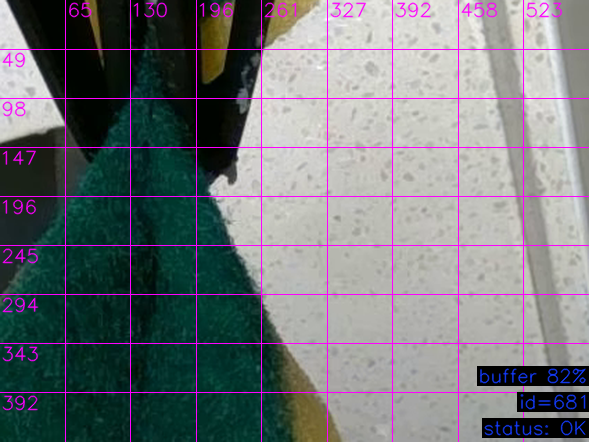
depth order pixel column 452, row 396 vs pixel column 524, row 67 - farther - pixel column 452, row 396
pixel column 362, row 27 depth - 33.9 centimetres
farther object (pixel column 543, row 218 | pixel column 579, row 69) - pixel column 543, row 218
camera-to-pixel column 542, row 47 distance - 32.8 centimetres
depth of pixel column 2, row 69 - 33.4 centimetres
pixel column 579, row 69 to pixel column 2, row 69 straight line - 21.2 centimetres
